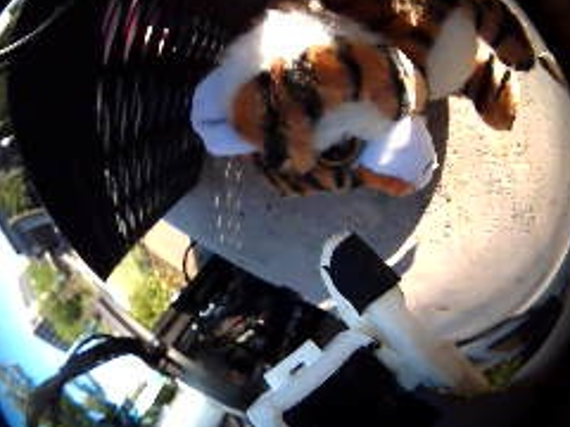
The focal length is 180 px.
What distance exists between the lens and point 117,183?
0.072m

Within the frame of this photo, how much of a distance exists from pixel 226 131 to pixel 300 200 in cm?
11.2

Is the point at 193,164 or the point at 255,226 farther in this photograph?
the point at 255,226

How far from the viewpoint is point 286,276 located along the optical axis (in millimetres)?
247

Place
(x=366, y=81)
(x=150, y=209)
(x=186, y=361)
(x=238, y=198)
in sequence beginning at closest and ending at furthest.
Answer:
(x=366, y=81)
(x=150, y=209)
(x=238, y=198)
(x=186, y=361)

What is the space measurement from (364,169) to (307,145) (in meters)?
0.028

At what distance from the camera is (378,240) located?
0.166 m

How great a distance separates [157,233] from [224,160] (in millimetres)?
1664

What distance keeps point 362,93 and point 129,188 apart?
12.4 cm

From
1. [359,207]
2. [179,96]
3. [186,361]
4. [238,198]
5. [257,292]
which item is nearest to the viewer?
[179,96]

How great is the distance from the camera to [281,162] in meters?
0.061

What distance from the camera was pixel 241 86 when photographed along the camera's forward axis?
48 mm

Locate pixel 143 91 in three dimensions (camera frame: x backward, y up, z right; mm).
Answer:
(-56, 56, -62)

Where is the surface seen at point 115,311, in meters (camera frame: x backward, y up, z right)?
(-0.222, -0.193, -0.316)

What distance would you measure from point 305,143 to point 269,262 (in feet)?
0.683

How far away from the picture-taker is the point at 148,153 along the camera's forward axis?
8.6cm

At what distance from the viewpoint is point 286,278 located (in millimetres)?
251

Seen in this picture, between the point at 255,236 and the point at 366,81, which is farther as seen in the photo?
the point at 255,236

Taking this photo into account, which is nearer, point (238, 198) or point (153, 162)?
point (153, 162)

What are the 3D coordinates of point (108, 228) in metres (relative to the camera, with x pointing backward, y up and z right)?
(-0.079, -0.010, -0.107)

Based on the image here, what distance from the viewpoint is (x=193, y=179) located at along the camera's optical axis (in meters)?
0.175

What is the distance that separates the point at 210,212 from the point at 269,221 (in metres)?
0.083

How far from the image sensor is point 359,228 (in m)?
0.165
